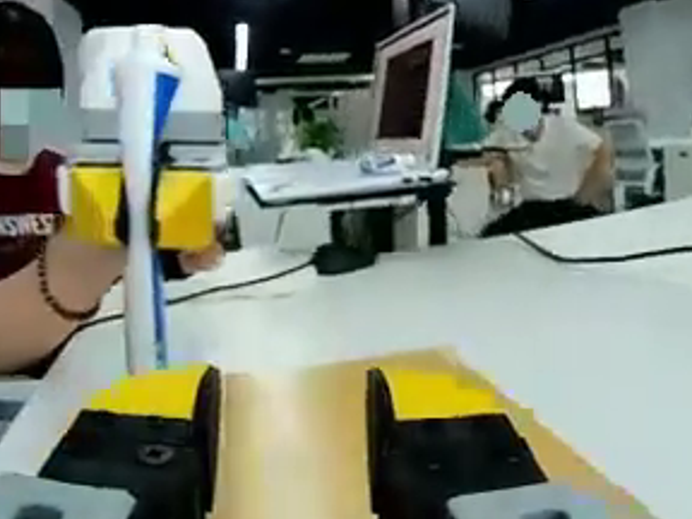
Tell which is farther away: pixel <306, 291> or pixel <462, 46>. Answer in a sentence.
Answer:
Of pixel <306, 291> and pixel <462, 46>, the one farther from the camera is pixel <462, 46>.
Tell which is farther away: pixel <203, 289> or pixel <104, 349>. Answer in a sentence.
Answer:
Of pixel <203, 289> and pixel <104, 349>, the one farther from the camera is pixel <203, 289>.
Tell which is farther away: pixel <534, 409> or pixel <635, 258>. Answer in a sentence.
Answer:
Of pixel <534, 409> and pixel <635, 258>, the one farther from the camera is pixel <635, 258>.
Please verify whether the lens is less than 410 mm from pixel <676, 248>.
Answer:
No.
